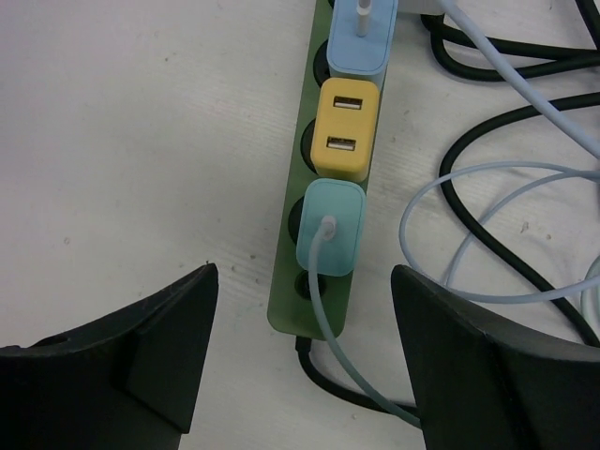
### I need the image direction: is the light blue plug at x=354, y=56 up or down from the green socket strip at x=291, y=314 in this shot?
Up.

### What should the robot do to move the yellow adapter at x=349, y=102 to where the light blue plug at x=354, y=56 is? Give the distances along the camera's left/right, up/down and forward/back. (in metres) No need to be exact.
Right: 0.00m, up: 0.02m, forward: 0.00m.

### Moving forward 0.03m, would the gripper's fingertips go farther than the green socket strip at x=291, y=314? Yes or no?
Yes.

